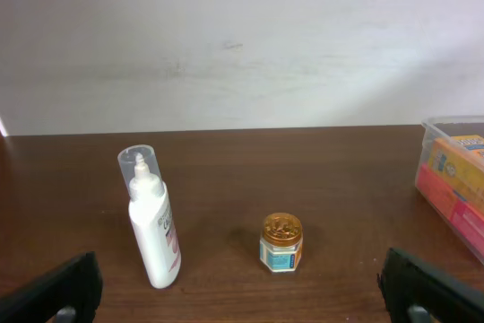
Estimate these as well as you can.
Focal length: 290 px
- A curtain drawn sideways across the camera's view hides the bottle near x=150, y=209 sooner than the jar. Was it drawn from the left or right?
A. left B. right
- A
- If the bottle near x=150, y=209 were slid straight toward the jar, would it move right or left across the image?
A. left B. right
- B
